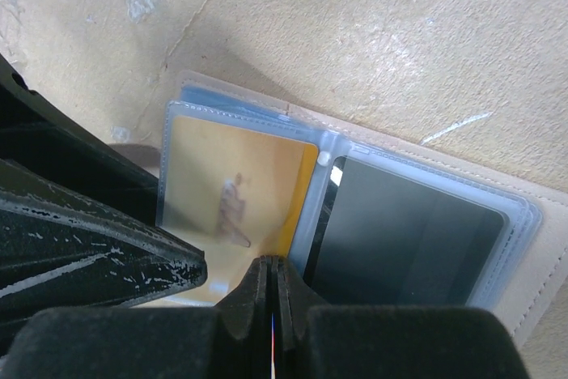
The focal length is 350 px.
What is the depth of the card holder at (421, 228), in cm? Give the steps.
True size ~ 13.6 cm
Opposite edges: (162, 157), (557, 286)
Size in the image = sqrt((557 - 162)**2 + (286 - 157)**2) = 416 px
Distance from the camera = focal length * true size / size in the image = 350 * 13.6 / 416 = 11.4 cm
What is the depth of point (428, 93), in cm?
11.4
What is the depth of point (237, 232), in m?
0.138
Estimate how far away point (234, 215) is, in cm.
13.5
